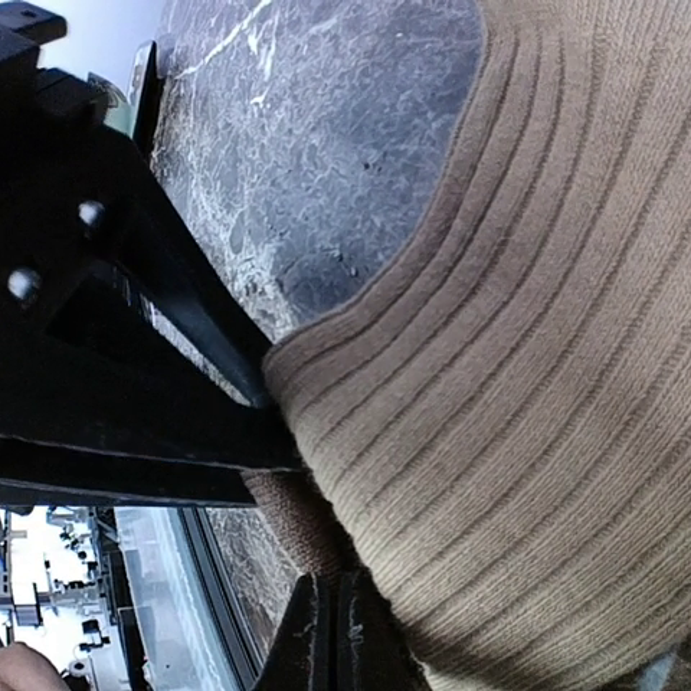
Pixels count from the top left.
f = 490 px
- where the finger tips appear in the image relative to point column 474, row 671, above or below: above
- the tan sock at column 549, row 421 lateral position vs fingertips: right: 0.03 m
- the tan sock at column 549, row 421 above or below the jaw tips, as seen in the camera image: above
